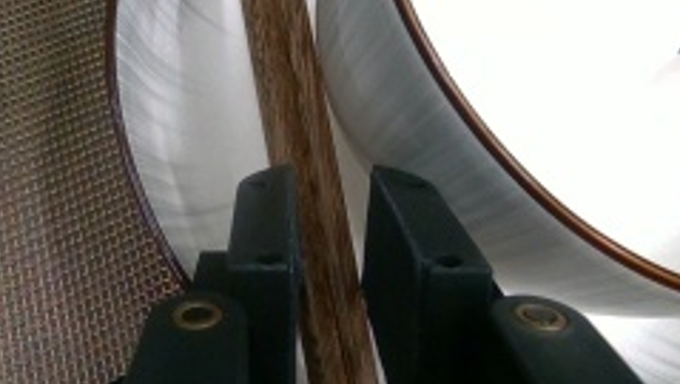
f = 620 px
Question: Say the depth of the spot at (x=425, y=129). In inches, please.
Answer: 3.7 in

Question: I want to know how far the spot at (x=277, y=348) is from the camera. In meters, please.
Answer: 0.075 m

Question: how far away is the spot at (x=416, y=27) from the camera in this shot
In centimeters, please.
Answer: 9.0 cm

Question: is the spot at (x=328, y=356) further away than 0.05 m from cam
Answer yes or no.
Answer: yes

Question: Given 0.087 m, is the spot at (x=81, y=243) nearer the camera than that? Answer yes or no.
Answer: no

